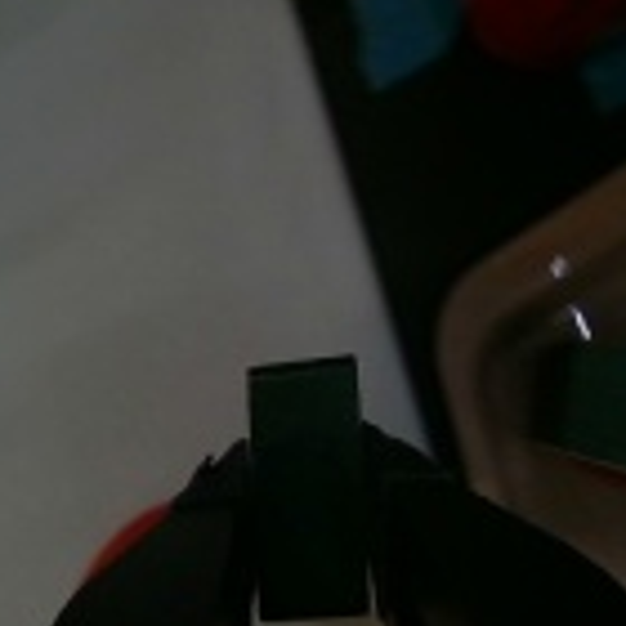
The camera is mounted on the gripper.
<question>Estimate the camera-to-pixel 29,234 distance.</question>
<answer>about 0.211 meters</answer>
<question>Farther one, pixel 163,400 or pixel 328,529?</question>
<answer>pixel 163,400</answer>
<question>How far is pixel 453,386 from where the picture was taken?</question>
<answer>about 0.185 meters</answer>
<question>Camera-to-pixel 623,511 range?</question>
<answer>about 0.185 meters</answer>
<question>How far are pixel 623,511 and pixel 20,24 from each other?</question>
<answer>about 0.204 meters</answer>
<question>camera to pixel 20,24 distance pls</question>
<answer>about 0.216 meters</answer>
